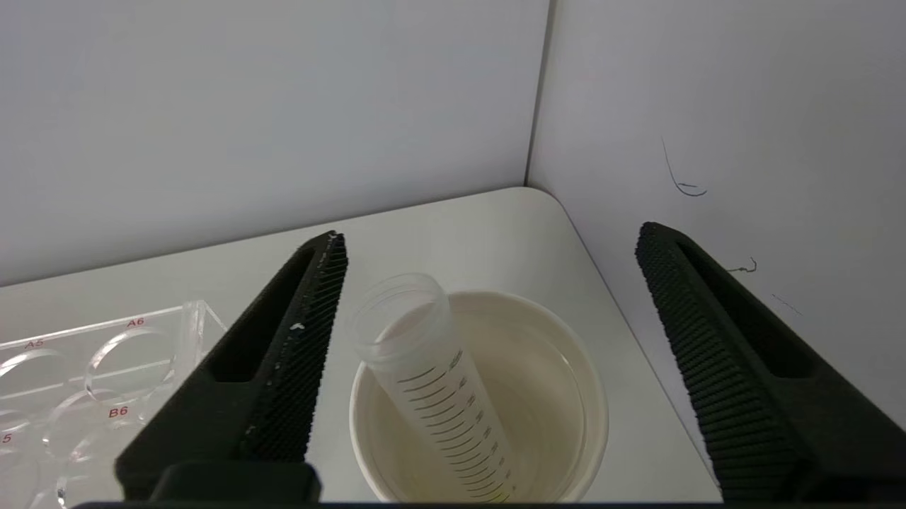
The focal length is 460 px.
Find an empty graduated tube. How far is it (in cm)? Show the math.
Location: (432, 382)
Endpoints: (397, 409), (479, 376)
Span in pixels = sqrt((479 - 397)^2 + (409 - 376)^2) = 88 px
True span: about 2.8 cm
Distance from the camera = focal length * true span / span in pixels = 460 * 2.8 / 88 = 14.6 cm
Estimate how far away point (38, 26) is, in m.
0.19
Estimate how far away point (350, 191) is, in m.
0.31
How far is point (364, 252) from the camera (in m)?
0.29
